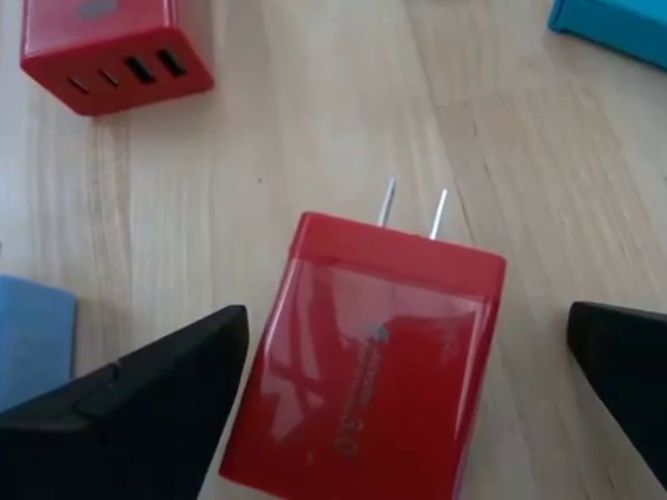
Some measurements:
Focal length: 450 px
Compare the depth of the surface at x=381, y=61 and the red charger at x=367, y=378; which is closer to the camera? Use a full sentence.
Of the surface at x=381, y=61 and the red charger at x=367, y=378, the lower depth value goes to the red charger at x=367, y=378.
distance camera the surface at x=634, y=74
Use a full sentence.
The surface at x=634, y=74 sits 12.4 centimetres from the camera.
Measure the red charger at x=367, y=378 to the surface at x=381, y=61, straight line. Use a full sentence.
Going straight from the red charger at x=367, y=378 to the surface at x=381, y=61 covers 10.0 centimetres.
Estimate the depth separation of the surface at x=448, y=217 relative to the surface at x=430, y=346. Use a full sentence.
From the viewpoint, the surface at x=448, y=217 is farther than the surface at x=430, y=346 by approximately 3.5 centimetres.
